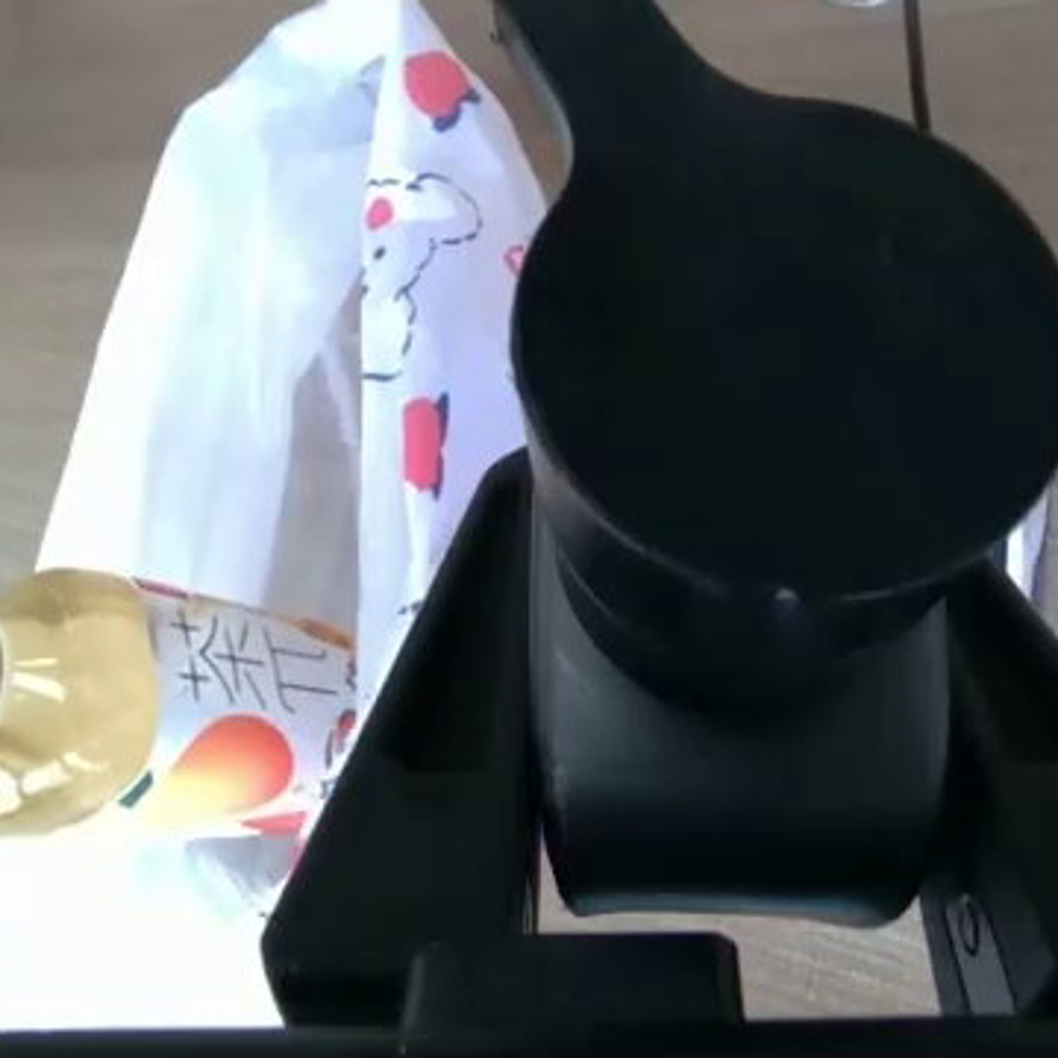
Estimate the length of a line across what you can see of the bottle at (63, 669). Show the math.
Real span ≈ 6.5 cm
Edge pixels: (61, 831), (65, 572)
Span in pixels = √((65 - 61)² + (831 - 572)²) = 259 px
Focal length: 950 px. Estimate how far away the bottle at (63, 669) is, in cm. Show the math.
Distance = focal length × real span / span in pixels = 950 × 6.5 / 259 = 23.8 cm
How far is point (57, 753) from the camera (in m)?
0.226
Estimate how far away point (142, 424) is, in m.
0.325
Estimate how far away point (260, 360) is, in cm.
36.4
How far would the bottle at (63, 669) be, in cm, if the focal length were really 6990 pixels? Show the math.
Distance = focal length × real span / span in pixels = 6990 × 6.5 / 259 = 175.4 cm
